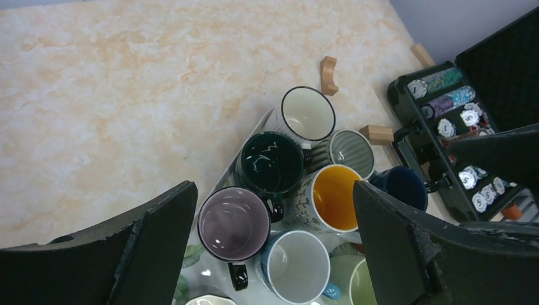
Question: How far does the hand need to go straight ahead to be even with the dark green mug seen at <268, 173> in millimetres?
Answer: 181

Question: Would the hand remain short of the orange-lined mug seen at <328, 206> following a 52 mm forward move along its axis? Write 1 for yes and 0 for no.
Answer: 1

Question: Straight-line distance, gripper fingertips to the grey ribbed mug seen at <345, 149> in millimetres?
Answer: 353

